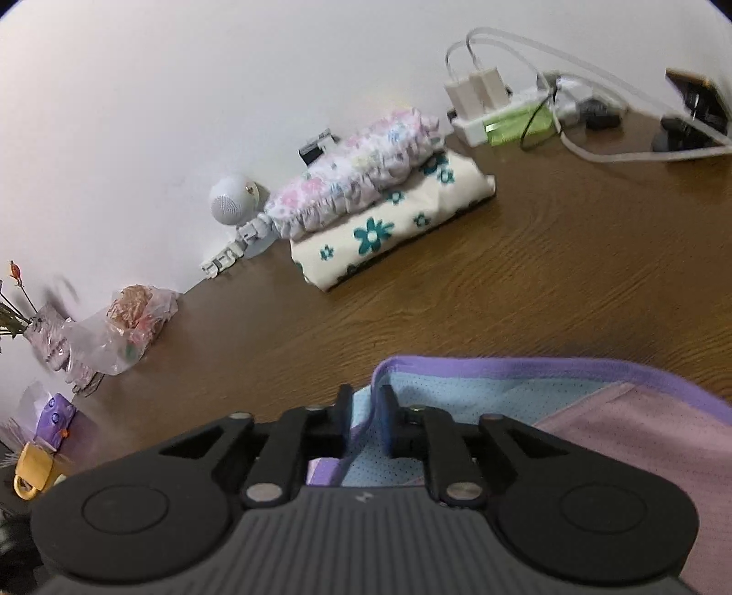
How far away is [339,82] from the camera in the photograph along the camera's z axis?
42.9 centimetres

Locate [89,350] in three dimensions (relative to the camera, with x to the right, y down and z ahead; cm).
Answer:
(-52.6, 7.5, 48.5)

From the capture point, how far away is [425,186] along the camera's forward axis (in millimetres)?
264

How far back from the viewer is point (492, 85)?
1.145 feet

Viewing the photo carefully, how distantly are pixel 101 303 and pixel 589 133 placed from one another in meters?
0.974

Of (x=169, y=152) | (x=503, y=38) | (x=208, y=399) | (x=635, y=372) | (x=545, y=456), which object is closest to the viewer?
(x=545, y=456)

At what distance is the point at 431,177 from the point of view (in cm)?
26.3

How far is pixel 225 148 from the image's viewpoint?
480 mm

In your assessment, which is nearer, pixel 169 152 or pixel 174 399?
pixel 174 399

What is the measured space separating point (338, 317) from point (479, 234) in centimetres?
12.9

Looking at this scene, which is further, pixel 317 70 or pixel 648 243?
pixel 317 70

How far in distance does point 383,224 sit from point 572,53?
506 millimetres

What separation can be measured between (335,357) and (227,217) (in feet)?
1.201

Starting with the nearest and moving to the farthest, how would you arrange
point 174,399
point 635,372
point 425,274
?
point 635,372
point 425,274
point 174,399

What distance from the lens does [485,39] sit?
38.0 centimetres

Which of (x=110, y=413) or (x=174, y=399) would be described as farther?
(x=110, y=413)

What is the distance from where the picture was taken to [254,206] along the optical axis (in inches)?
19.66

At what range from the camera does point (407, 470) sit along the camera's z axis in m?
0.134

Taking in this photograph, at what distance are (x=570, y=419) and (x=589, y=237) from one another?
0.131 meters

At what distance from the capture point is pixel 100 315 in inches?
19.40

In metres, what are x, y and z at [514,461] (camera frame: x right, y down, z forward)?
(0.032, 0.032, 0.063)

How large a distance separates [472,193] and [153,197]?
0.556 m

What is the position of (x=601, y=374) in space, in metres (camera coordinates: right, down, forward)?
(0.104, 0.028, 0.123)
